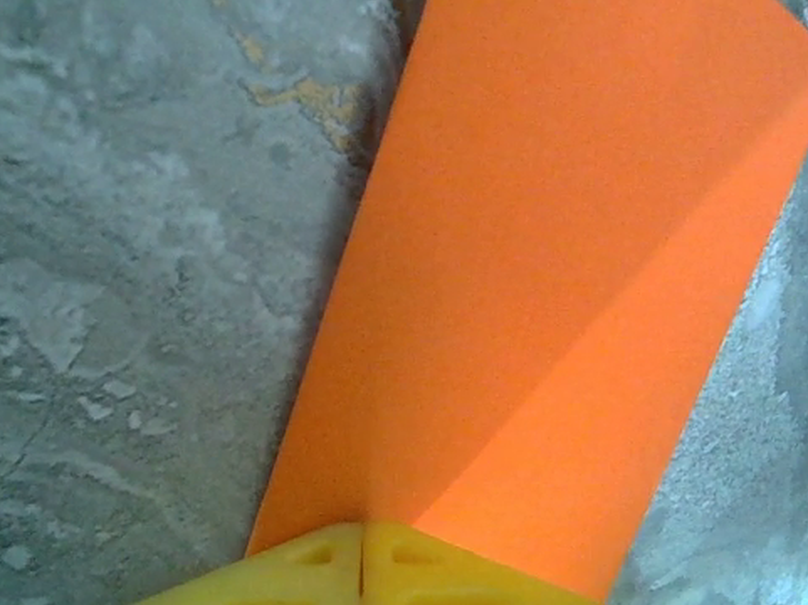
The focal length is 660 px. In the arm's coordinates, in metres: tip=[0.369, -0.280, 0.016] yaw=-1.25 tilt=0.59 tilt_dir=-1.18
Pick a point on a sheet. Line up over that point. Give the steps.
Sheet: pixel (558, 242)
Spot straight below the gripper: (354, 555)
Error right in the image ≈ 0.033 m
Error up in the image ≈ 0.041 m
Image right, in the arm's axes = (cos(yaw), sin(yaw)) = (cos(-1.25), sin(-1.25)) = (0.315, -0.949)
Image up, in the arm's axes = (-sin(yaw), cos(yaw)) = (0.949, 0.315)
Move = error right × image right + error up × image up = 0.033 × (0.315, -0.949) + 0.041 × (0.949, 0.315) = (0.049, -0.018) m
Target = tip + move = (0.369, -0.280) + (0.049, -0.018) = (0.418, -0.298) m
Length of the move = √(0.049² + (-0.018)²) = 0.052 m
Already lined up (within 0.02 m)? 0.052 ≥ 0.02, so no
